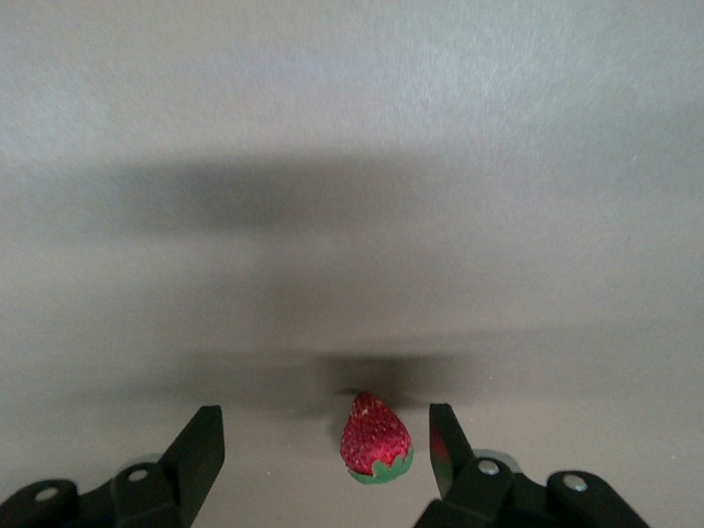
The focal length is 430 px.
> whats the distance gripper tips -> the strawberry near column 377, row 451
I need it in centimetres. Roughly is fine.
About 2 centimetres
